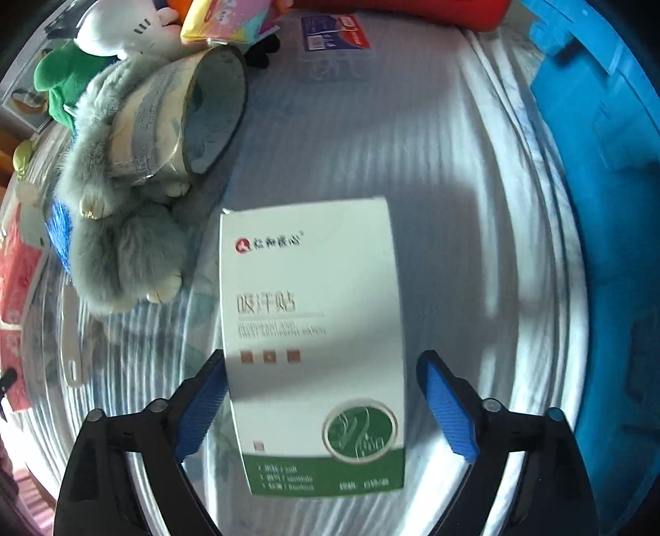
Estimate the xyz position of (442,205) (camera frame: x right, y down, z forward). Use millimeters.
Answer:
(93, -61, 180)

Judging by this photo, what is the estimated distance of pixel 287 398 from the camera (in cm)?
9.9

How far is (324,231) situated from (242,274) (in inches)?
1.61

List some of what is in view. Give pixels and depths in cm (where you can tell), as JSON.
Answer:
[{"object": "white-and-green box", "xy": [314, 342], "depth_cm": 10.3}, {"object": "table", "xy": [474, 248], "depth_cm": 17.5}, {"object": "grey furry toy", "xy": [124, 248]}, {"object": "blue bin", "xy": [598, 206]}]

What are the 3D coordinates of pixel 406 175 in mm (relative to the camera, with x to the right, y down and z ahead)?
(65, -85, 183)

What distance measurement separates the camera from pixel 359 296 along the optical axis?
0.348 ft

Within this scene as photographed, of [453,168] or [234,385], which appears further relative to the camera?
[453,168]

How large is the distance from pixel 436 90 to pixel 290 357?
297mm

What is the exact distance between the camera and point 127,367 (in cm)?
17.5

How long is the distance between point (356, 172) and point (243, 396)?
167 mm

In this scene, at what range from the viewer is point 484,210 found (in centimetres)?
17.9

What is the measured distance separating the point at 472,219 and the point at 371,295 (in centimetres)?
13.7

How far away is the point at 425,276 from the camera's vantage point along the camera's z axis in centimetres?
17.3

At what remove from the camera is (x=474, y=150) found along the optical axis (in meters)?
0.188

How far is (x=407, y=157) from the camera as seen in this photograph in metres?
0.185

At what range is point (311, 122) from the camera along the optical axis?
18.5cm

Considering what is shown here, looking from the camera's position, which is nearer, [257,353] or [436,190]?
[257,353]

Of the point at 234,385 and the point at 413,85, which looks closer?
the point at 234,385
